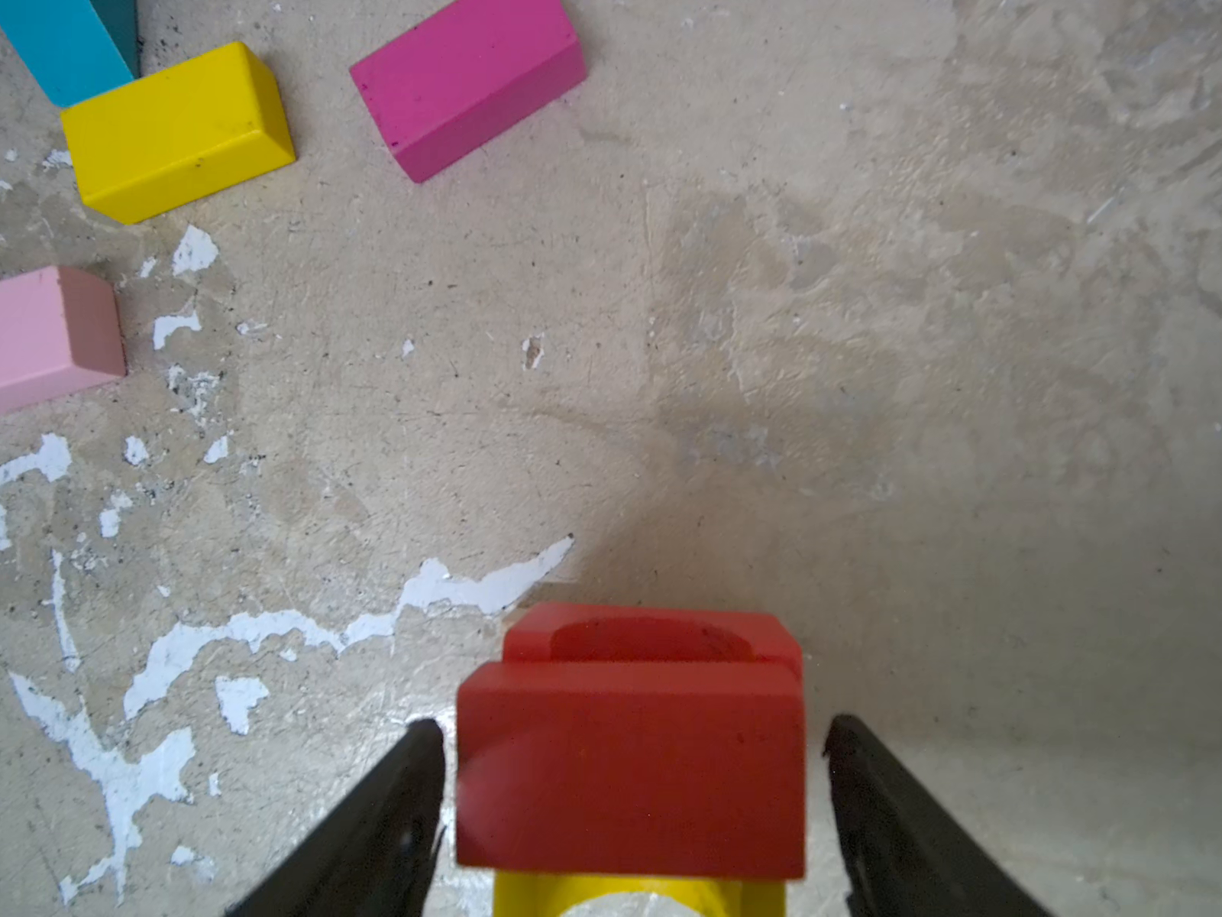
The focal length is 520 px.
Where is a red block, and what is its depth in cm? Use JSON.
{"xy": [630, 750], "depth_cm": 8.5}
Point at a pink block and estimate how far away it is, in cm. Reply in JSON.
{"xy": [488, 59], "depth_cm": 14.4}
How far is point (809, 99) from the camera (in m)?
0.15
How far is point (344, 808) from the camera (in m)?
0.07
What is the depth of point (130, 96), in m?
0.15
